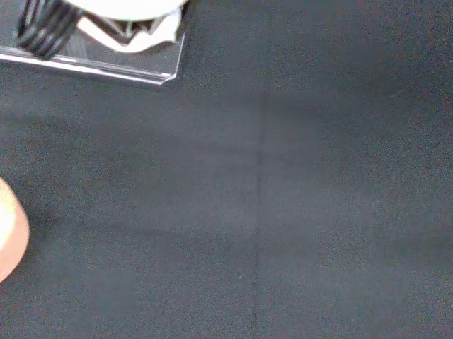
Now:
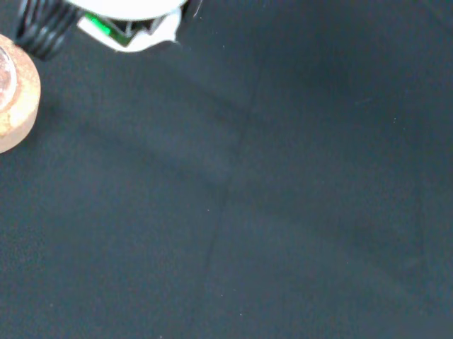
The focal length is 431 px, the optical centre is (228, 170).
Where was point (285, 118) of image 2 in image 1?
[307, 143]
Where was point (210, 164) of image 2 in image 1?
[230, 223]
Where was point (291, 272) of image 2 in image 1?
[367, 324]
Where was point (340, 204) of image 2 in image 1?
[408, 219]
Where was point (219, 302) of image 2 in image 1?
out of view
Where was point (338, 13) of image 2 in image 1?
[339, 14]
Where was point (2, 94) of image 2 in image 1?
out of view
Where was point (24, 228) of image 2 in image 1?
out of view
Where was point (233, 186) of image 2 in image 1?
[264, 239]
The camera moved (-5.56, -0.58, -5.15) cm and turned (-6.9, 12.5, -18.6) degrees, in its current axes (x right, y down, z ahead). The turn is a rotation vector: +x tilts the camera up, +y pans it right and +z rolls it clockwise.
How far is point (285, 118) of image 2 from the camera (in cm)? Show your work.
Same point in image 1: (307, 143)
Lens distortion: small
Without the rotation = (307, 143) rotated by (6.9, -12.5, 18.6) degrees = (227, 103)
Shift in x = 227 − 285 = -58 px
Pixels from centre = 227 − 228 = -1 px
Depth = (focal length × move right − pixels from centre × move ahead) / shift = (431 × (-5.56) − (-1) × (-5.15)) / (-58) = (-2396.36 − 5.15) / (-58) = -2401.51 / (-58) = 41.4 cm
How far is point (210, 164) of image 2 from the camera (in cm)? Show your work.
Same point in image 1: (230, 223)
Lens distortion: small
Without the rotation = (230, 223) rotated by (6.9, -12.5, 18.6) degrees = (127, 155)
Shift in x = 127 − 210 = -83 px
Pixels from centre = 127 − 228 = -101 px
Depth = (focal length × move right − pixels from centre × move ahead) / shift = (431 × (-5.56) − (-101) × (-5.15)) / (-83) = (-2396.36 − 520.15) / (-83) = -2916.51 / (-83) = 35.1 cm
